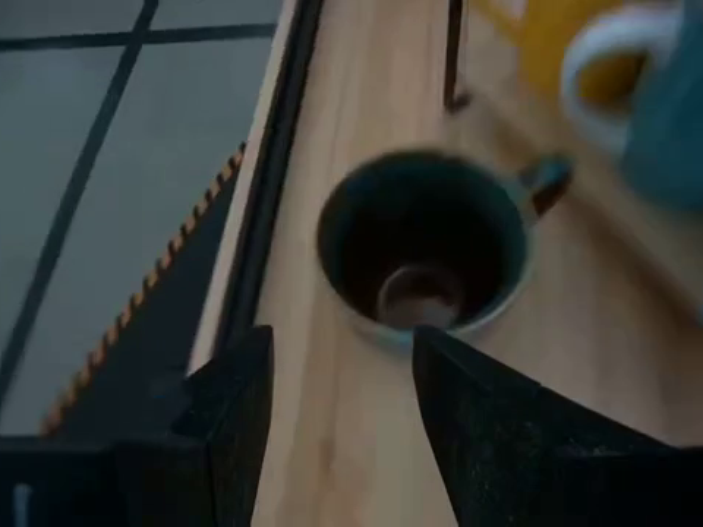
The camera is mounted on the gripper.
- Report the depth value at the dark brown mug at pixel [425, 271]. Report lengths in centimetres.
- Around 30.2 centimetres.
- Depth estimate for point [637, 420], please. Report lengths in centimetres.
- Around 27.4 centimetres.
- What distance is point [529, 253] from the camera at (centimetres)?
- Around 20.7 centimetres.
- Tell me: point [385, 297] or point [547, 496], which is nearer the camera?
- Point [547, 496].
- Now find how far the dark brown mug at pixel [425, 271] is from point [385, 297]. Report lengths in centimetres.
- Around 3.0 centimetres.
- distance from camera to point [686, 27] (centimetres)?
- Around 19.3 centimetres.
